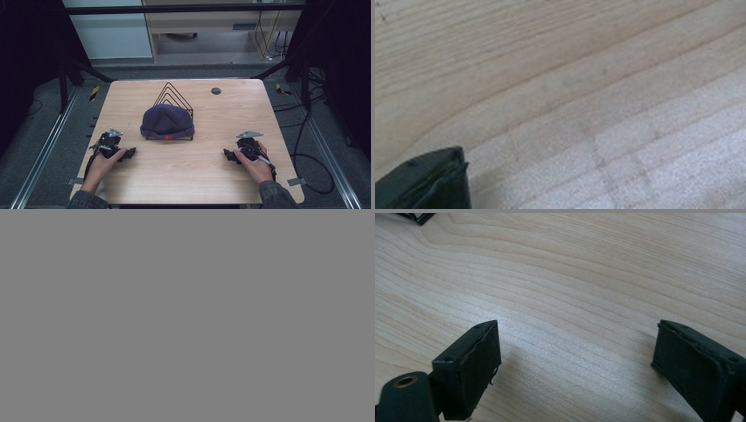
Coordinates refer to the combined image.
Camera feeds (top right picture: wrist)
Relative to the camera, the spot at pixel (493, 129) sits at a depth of 113 mm.
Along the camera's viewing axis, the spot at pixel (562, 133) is 109 mm out.
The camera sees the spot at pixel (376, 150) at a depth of 116 mm.
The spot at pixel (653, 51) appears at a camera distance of 115 mm.
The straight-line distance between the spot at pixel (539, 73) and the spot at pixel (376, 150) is 48 mm.
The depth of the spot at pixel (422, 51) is 127 mm.
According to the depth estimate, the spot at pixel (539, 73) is 118 mm from the camera.
